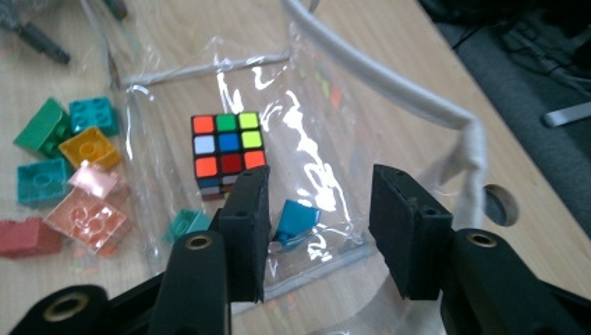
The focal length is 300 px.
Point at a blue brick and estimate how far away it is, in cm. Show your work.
Pixel: (297, 222)
Edges: (280, 221), (309, 231)
Size in pixels = sqrt((309 - 280)^2 + (231 - 221)^2) = 31 px
Physical size ≈ 2.6 cm
Distance from the camera = focal length * physical size / size in pixels = 300 * 2.6 / 31 = 25.2 cm
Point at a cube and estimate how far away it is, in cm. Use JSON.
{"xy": [230, 152], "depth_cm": 23.7}
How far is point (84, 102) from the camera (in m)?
0.269
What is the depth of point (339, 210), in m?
0.298
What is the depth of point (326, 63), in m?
0.371
